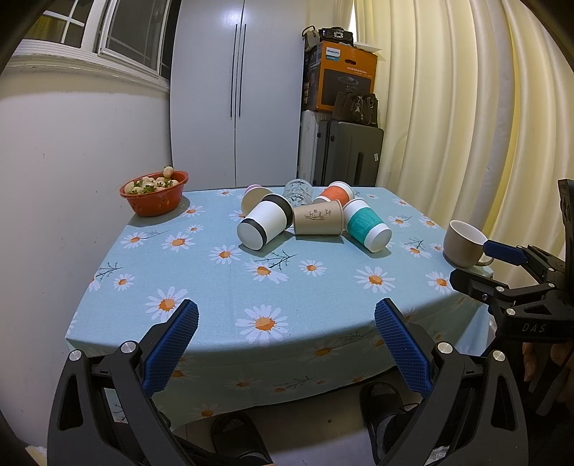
**Question:** Between the spot at pixel (340, 218) and the spot at pixel (227, 104), how much farther out is the latter?
**Answer:** approx. 97.6 centimetres

**Question:** Can you estimate how far the spot at pixel (227, 104) is from the spot at pixel (340, 218)?
**Answer:** approx. 147.0 centimetres

**Question:** the depth at the spot at pixel (175, 133)?
**Answer:** approx. 137.3 centimetres

**Question:** What's the distance from my viewpoint to the spot at pixel (127, 376)?
**Answer:** approx. 4.8 centimetres

**Question:** How far away does the spot at pixel (173, 89) sit from the point where this was shot?
**Answer:** approx. 118.2 centimetres

**Question:** Quick one: the spot at pixel (200, 301) or the spot at pixel (298, 174), which is farther out from the camera?
**Answer:** the spot at pixel (298, 174)

